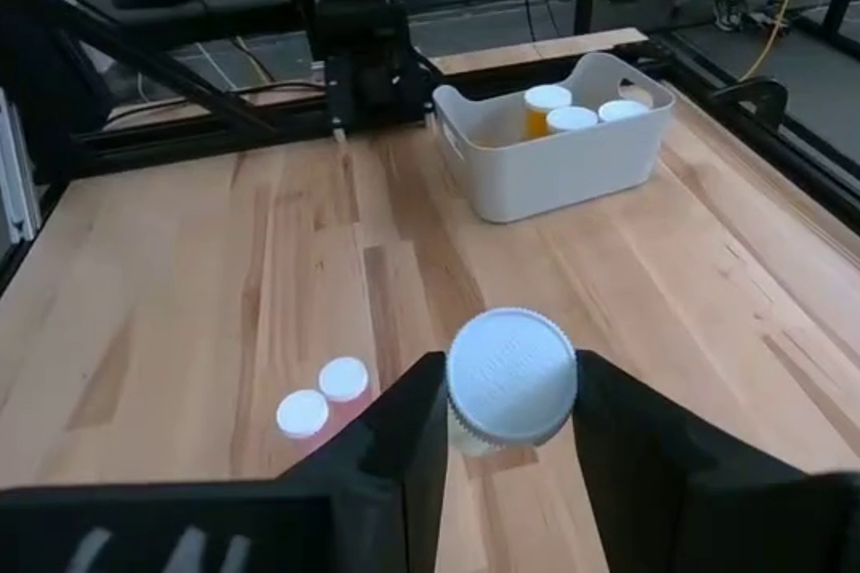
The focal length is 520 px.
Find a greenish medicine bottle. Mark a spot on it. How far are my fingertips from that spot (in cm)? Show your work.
Where the fingertips would meet: at (517, 374), depth: about 10.9 cm
Greenish medicine bottle: at (507, 381), depth: about 10.2 cm
Ahead = object depth - fingertip depth = 10.2 - 10.9 = -0.7 cm
Right of the fingertips: about -0.3 cm
Down from the fingertips: about 0.0 cm
Total distance = sqrt(ahead^2 + right^2 + down^2) = sqrt((-0.7)^2 + (-0.3)^2 + 0.0^2) = 0.8 cm
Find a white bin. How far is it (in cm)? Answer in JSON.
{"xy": [552, 132], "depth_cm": 45.1}
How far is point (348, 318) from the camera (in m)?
0.399
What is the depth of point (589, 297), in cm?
39.8
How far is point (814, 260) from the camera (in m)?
0.409
